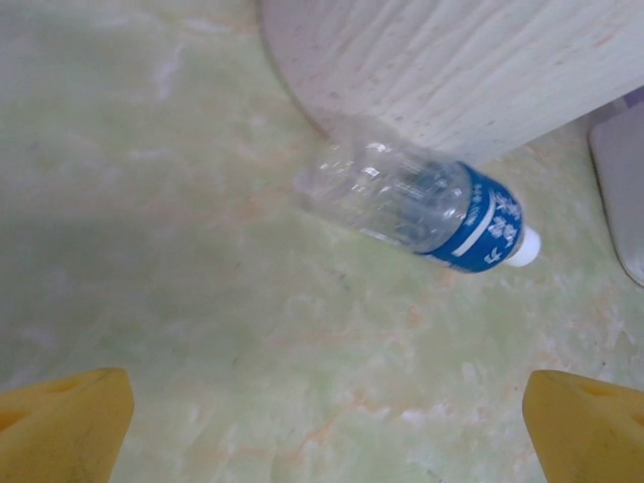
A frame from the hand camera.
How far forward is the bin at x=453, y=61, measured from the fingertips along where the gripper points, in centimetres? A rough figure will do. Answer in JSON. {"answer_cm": 14}
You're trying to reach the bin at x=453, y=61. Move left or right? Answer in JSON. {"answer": "right"}
